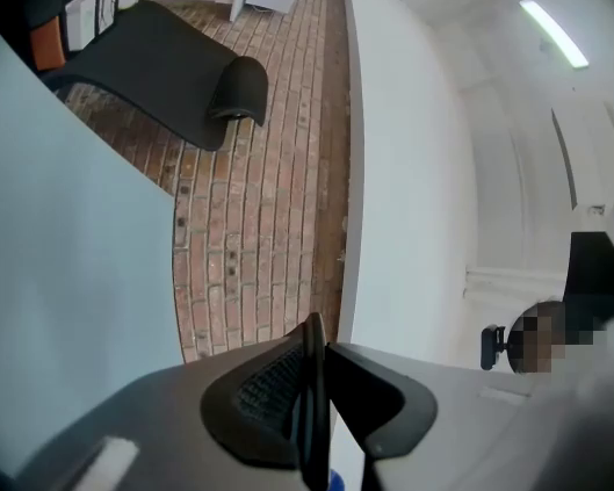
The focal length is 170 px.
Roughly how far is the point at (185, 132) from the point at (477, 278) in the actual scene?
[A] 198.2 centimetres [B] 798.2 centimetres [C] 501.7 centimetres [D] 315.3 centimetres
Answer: A
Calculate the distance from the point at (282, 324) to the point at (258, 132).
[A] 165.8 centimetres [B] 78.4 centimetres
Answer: B
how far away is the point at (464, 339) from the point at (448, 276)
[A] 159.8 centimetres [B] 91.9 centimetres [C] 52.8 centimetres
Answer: B
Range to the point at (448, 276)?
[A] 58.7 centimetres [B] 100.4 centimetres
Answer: B
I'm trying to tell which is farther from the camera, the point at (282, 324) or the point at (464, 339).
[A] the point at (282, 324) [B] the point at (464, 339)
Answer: B
